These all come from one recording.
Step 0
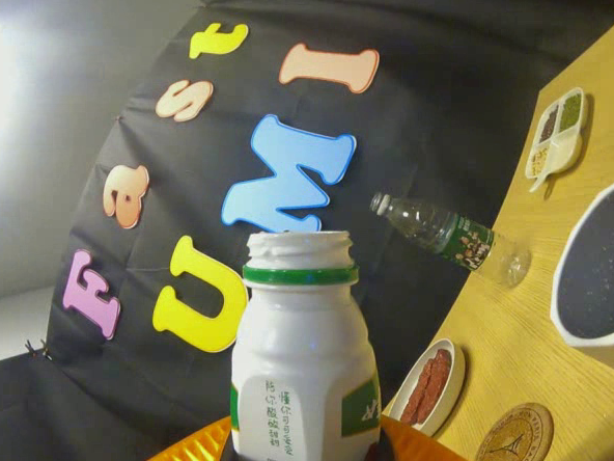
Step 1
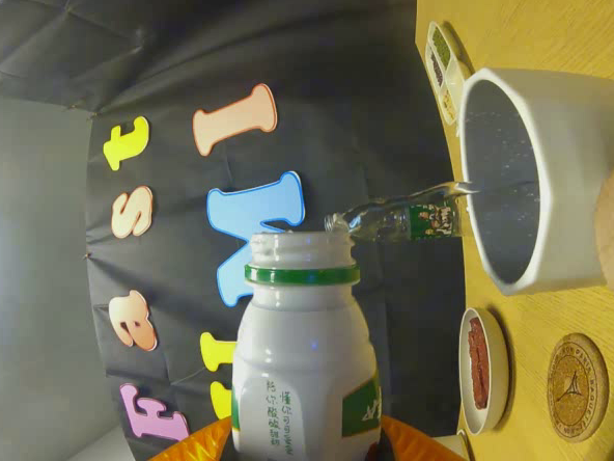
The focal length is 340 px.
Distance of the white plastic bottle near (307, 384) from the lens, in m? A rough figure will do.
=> 0.08 m.
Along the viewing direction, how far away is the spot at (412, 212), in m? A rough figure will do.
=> 0.38 m.
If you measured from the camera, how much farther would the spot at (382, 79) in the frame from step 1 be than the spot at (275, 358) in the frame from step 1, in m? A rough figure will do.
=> 0.73 m.
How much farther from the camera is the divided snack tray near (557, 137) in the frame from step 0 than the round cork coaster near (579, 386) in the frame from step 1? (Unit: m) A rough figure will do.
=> 0.24 m.
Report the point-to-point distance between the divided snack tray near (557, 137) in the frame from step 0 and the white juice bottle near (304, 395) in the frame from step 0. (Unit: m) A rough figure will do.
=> 0.52 m.
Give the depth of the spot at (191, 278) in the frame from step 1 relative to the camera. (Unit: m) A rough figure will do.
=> 0.96 m.
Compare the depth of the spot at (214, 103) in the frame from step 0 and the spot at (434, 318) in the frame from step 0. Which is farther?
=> The spot at (214, 103) in the frame from step 0.
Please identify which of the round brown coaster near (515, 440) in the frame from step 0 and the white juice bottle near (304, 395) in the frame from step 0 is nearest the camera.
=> The white juice bottle.
